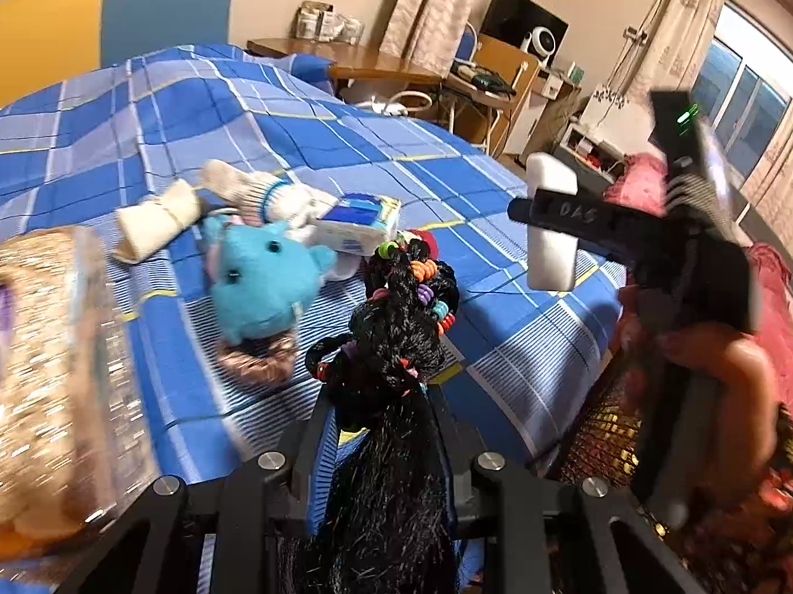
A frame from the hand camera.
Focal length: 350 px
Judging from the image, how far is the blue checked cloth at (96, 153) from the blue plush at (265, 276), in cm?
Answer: ~47.5 centimeters
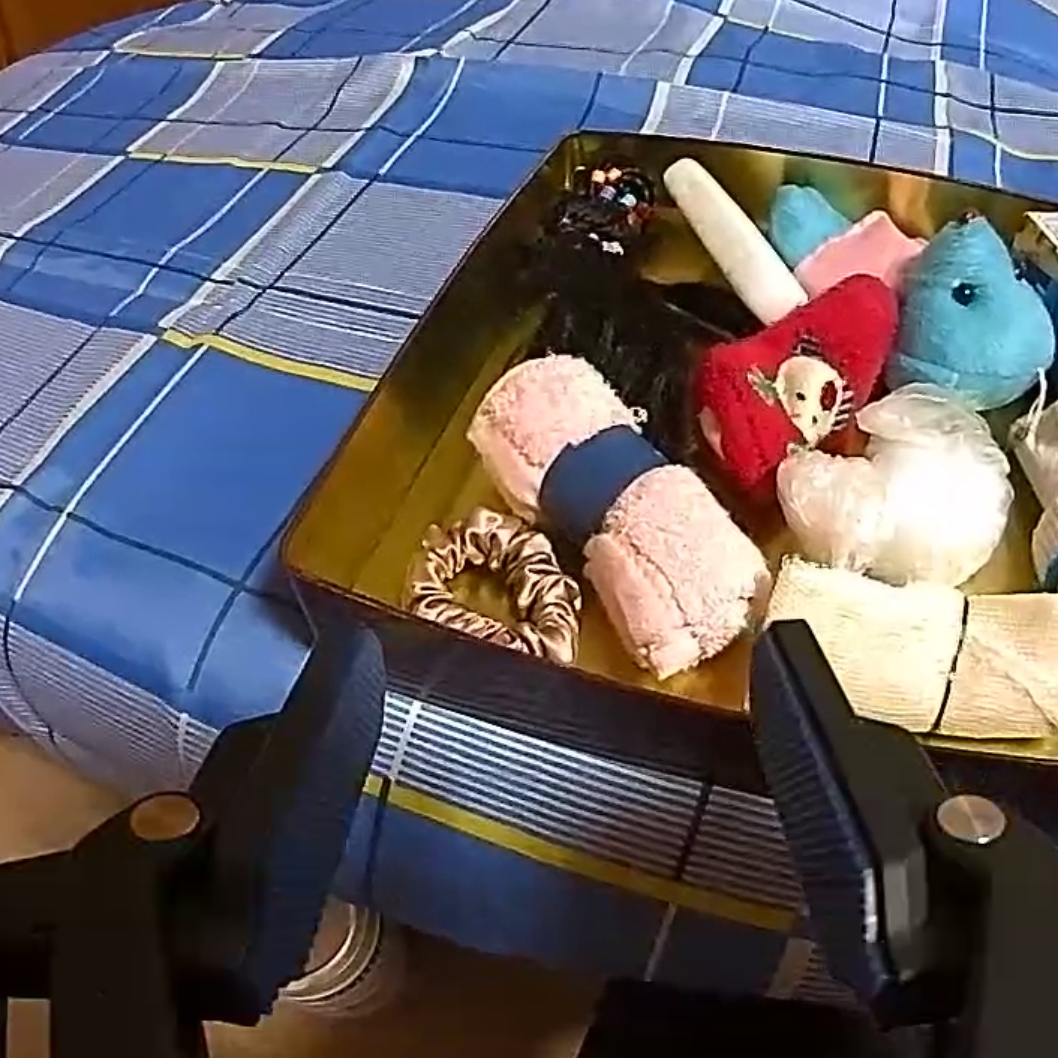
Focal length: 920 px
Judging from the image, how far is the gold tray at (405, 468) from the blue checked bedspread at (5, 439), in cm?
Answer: ~21.0 centimeters
